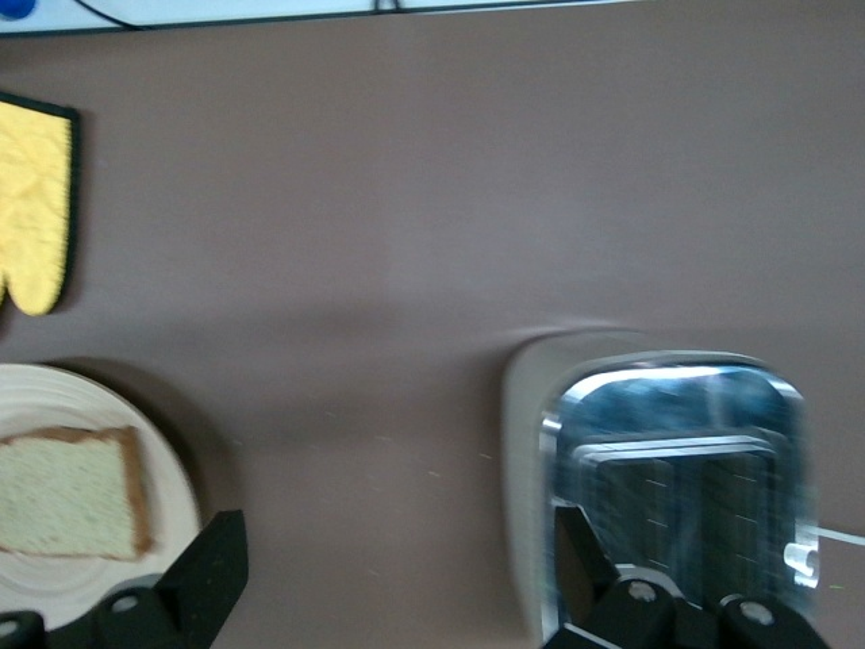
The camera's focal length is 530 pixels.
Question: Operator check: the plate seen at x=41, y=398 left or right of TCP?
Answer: Left, I think.

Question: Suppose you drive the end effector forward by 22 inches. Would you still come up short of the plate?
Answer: no

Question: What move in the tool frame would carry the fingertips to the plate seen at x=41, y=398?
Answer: It's 12.7 inches to the left, 1.3 inches down and 11.0 inches forward.

